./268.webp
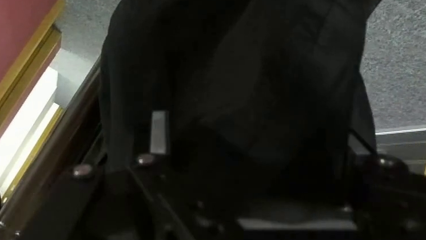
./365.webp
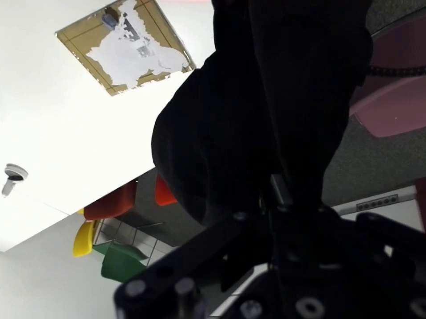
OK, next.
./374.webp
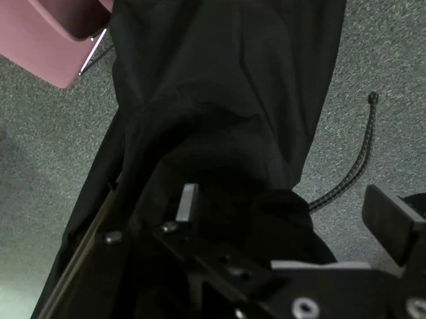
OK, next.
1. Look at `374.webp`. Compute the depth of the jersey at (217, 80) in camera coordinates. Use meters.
Around 0.33 metres.
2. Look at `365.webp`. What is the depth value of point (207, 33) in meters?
About 0.69 metres from the camera.
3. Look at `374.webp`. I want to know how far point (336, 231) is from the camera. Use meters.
2.21 metres from the camera.
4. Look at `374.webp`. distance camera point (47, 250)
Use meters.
That's 3.07 metres.
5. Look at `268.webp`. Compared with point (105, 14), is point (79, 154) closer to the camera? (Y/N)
Y
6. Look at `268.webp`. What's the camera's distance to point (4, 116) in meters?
About 3.44 metres.
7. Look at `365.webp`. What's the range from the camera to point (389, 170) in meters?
Estimated at 2.01 metres.
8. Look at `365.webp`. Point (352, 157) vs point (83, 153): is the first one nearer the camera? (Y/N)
N
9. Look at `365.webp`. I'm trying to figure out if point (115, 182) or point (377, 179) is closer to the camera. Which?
Pretty sure it's point (115, 182).
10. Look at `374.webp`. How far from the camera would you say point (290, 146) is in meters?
Estimated at 0.38 metres.
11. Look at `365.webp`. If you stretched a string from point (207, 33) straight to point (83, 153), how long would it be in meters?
Somewhere around 0.76 metres.
